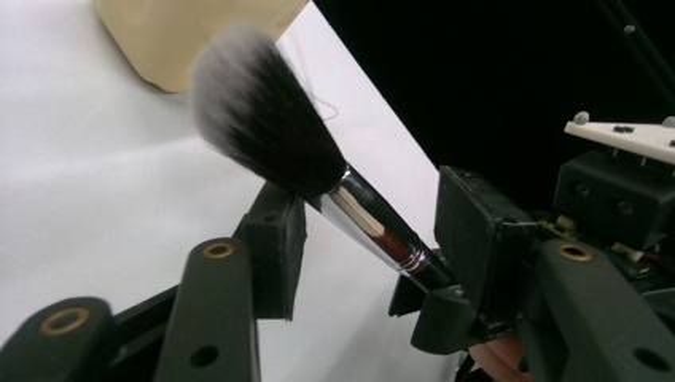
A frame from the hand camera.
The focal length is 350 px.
- the chrome ferrule @ 370,223/the cup @ 182,38 closer to camera: the chrome ferrule
- depth reading for pixel 602,207: 0.16 m
- pixel 161,276 observed depth: 0.16 m
- sensor-to-pixel 395,343 distance: 0.25 m
- more remote of pixel 608,18 and pixel 147,284: pixel 608,18
